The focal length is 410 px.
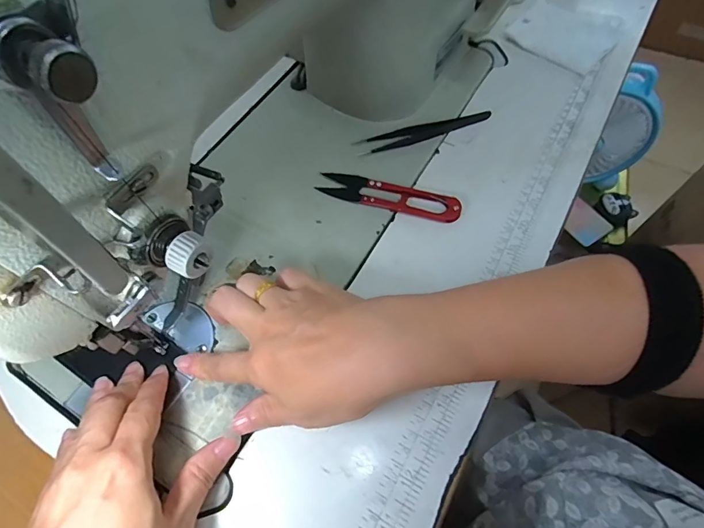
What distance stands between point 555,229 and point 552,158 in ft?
0.245

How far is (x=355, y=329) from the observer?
0.205m

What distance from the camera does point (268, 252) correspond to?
325 millimetres

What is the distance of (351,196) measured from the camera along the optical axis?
0.344 meters

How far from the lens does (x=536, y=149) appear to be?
368mm

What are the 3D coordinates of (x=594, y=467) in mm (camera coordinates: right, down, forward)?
(213, 178, 364)

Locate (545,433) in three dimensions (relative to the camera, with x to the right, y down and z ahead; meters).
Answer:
(0.188, 0.165, 0.404)

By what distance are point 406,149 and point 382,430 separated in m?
0.235

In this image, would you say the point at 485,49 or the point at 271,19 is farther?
the point at 485,49

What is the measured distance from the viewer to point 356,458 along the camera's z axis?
9.93 inches

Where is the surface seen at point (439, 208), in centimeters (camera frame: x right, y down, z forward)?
(7.1, -4.5, 33.4)

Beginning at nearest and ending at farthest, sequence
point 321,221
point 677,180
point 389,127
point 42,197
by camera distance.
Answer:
point 42,197 < point 321,221 < point 389,127 < point 677,180

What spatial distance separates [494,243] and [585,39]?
0.270 metres

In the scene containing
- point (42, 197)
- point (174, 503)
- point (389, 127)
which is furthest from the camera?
point (389, 127)

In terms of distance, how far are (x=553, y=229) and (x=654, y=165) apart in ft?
4.111

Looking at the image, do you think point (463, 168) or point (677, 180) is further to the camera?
point (677, 180)

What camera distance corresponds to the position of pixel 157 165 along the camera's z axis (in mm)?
173

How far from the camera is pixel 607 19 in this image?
0.447m

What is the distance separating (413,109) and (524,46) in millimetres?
152

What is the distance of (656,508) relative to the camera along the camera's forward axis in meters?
0.340

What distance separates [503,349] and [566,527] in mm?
248

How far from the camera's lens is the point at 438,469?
24.9 centimetres

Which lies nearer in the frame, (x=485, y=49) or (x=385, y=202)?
(x=385, y=202)
